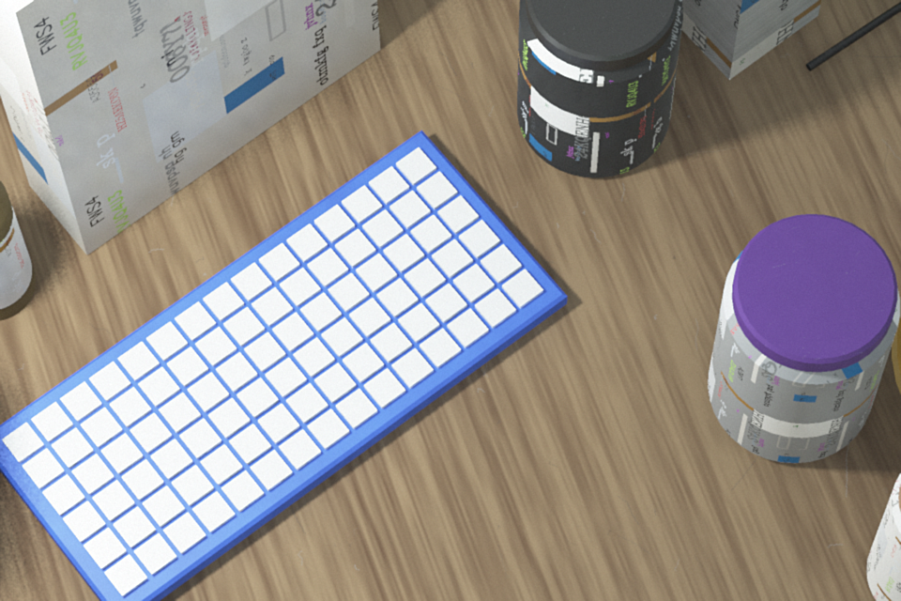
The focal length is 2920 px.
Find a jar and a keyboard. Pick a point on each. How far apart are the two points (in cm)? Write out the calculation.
Jar: pixel (802, 338), depth ≈ 145.0 cm
Keyboard: pixel (273, 375), depth ≈ 157.5 cm
Difference across the image ≈ 27.1 cm
Depth difference = 157.5 - 145.0 = 12.5 cm
Distance = sqrt(difference across the image^2 + depth difference^2) = sqrt(27.1^2 + 12.5^2) = 29.8 cm
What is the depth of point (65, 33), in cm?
142.0
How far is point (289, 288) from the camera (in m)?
1.596
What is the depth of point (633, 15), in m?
1.524
